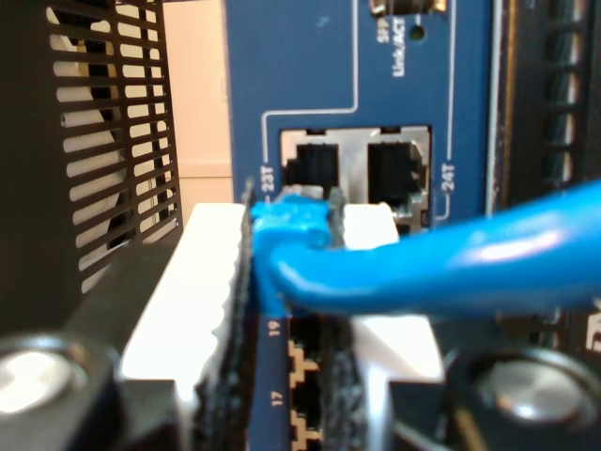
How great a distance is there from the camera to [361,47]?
95 millimetres

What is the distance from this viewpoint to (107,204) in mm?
386

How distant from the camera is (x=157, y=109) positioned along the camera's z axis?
0.475 m

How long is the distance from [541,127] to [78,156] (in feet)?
1.030

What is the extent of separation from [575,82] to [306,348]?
0.207 ft

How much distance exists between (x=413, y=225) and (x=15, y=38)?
0.272 metres

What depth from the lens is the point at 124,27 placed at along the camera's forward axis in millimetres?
419

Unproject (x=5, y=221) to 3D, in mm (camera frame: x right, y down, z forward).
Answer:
(-152, -1, 290)

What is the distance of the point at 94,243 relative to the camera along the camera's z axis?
14.60 inches

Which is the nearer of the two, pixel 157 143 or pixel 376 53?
pixel 376 53

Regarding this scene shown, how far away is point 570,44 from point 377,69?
0.095 ft

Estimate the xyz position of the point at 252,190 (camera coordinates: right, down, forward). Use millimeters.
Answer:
(-10, -6, 102)

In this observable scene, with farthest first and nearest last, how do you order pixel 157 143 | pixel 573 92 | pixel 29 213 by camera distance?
pixel 157 143
pixel 29 213
pixel 573 92

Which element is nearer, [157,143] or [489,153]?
[489,153]

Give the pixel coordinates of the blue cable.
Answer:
[451,268]

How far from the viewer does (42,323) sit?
0.323 m

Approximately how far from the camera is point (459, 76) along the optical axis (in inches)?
3.71

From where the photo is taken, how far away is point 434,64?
0.094 m
